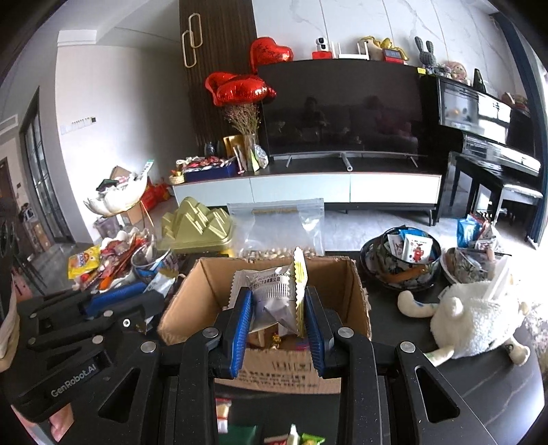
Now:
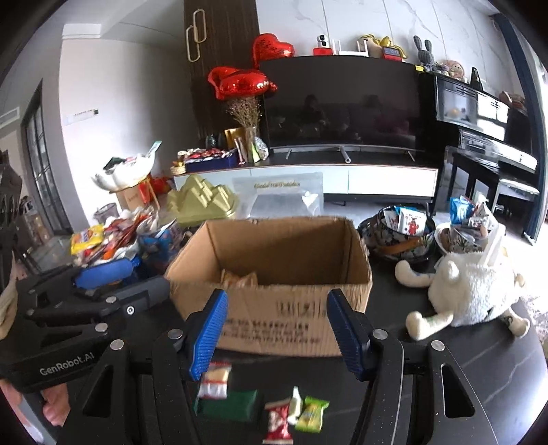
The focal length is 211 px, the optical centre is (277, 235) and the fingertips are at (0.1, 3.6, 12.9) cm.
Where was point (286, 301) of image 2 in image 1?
[281, 361]
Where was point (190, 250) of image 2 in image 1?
[184, 293]
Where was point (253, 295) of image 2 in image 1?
[249, 356]
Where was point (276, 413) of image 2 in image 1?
out of view
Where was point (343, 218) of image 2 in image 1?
[345, 257]
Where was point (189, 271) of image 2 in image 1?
[185, 316]
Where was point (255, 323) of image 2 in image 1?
[252, 373]
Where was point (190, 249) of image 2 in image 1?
[184, 292]
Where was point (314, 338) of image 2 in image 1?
[312, 384]
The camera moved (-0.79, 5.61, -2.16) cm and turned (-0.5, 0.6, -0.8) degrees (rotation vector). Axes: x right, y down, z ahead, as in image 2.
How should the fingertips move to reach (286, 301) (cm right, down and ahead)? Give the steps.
Same point in image 1: (281, 361)
Lens distortion: too large to triangulate
Estimated depth ~ 20.1 cm
Right of the camera ~ 0.8 cm
Down from the camera ~ 6.5 cm
Offset = (right, down, depth) - fingertips = (0.8, 6.5, 20.1) - (0.1, 3.6, 12.9) = (0.7, 2.9, 7.2) cm
If I closed now, would that point be between the fingertips? no
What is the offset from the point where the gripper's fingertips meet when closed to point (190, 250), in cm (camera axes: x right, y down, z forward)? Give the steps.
Same point in image 1: (184, 293)
Lens distortion: too large to triangulate
Estimated depth ~ 29.0 cm
Right of the camera ~ -12.7 cm
Down from the camera ~ 2.1 cm
Offset = (right, down, depth) - fingertips = (-12.7, 2.1, 29.0) - (0.1, 3.6, 12.9) = (-12.8, -1.5, 16.1) cm
If I closed now, would that point be between the fingertips? no
